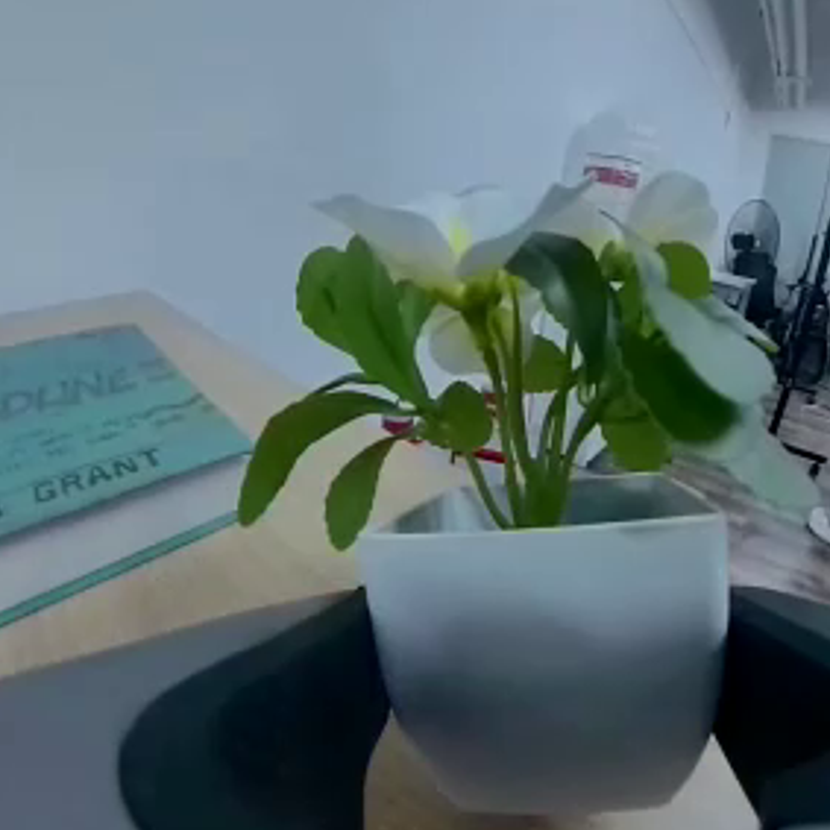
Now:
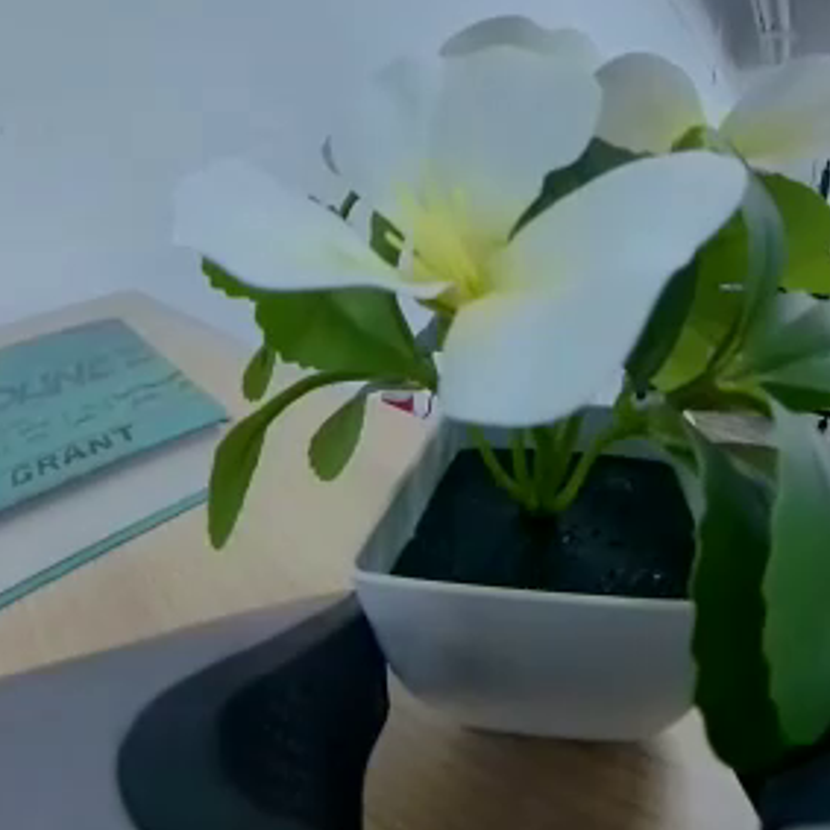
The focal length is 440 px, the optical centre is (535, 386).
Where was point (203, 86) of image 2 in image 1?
[233, 97]
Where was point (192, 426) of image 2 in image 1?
[217, 456]
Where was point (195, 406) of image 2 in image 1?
[219, 433]
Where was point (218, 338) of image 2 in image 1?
[238, 360]
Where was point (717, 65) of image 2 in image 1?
[732, 106]
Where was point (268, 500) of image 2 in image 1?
[288, 530]
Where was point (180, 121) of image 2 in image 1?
[207, 130]
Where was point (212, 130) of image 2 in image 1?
[238, 141]
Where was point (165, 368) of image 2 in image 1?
[187, 388]
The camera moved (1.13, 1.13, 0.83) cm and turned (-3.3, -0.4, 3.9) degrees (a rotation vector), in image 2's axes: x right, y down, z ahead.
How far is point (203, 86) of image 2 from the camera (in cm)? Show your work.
Same point in image 1: (233, 97)
Lens distortion: too large to triangulate
Depth ≈ 49.3 cm
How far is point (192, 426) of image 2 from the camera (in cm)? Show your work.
Same point in image 1: (217, 456)
Lens distortion: too large to triangulate
Depth ≈ 14.9 cm
